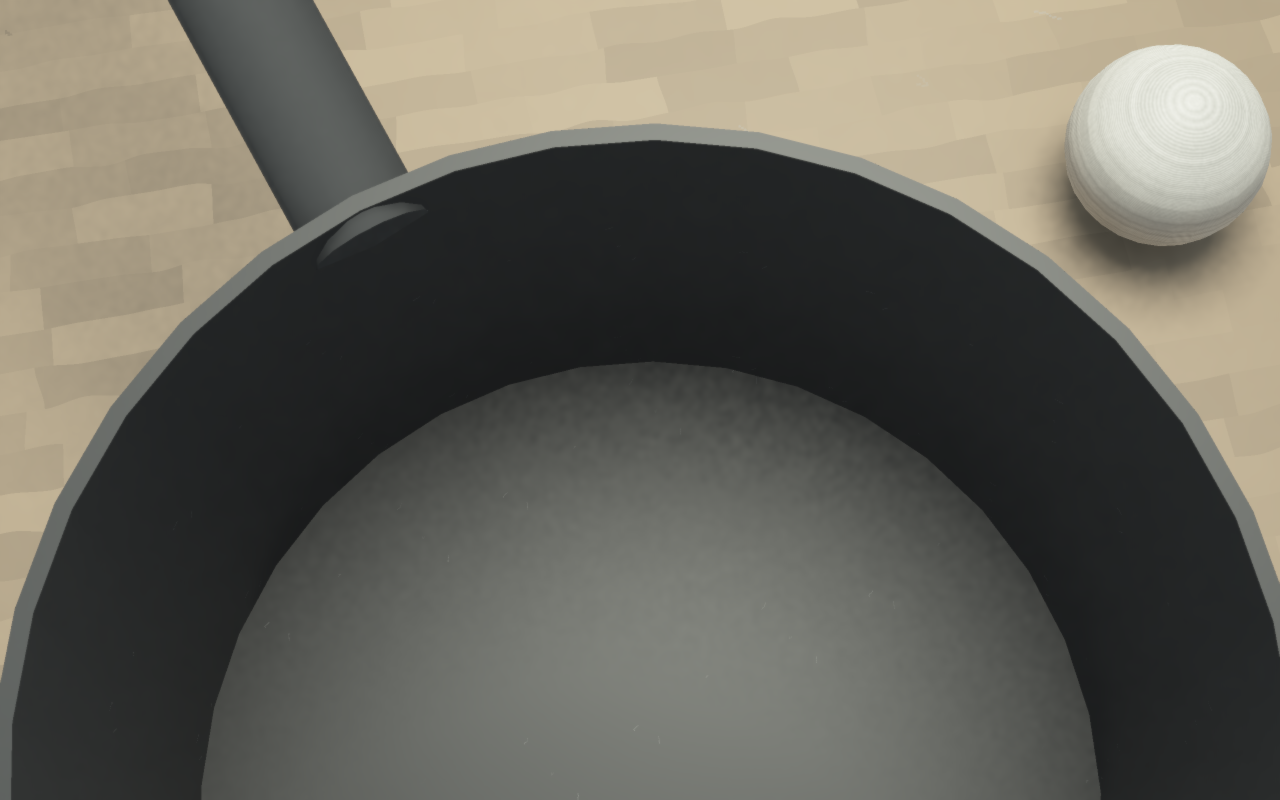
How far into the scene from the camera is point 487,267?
0.347 metres

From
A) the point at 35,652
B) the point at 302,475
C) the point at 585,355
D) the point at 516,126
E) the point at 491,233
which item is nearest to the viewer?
the point at 35,652

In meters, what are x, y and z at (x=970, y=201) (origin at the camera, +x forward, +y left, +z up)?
(0.428, -0.077, 0.046)

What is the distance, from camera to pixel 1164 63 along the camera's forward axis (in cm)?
39.3

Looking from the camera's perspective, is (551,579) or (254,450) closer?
(254,450)

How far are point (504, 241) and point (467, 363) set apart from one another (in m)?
0.056

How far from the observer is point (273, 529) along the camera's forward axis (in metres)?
0.385

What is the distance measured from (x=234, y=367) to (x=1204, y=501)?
0.164m

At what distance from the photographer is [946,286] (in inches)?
12.87

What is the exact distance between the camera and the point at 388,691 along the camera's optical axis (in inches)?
15.43

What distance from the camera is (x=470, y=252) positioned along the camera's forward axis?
1.109 feet

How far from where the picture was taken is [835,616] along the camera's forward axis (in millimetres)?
396

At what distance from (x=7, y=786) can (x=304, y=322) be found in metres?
0.094

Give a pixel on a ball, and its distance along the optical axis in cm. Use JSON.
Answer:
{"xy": [1168, 145], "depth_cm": 38.7}

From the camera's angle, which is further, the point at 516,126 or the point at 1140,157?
the point at 516,126

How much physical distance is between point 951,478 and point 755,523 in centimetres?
4.4

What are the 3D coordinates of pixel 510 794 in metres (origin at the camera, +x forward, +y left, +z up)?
(0.386, 0.027, -0.082)

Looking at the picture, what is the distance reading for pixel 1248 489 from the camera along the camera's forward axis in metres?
0.408
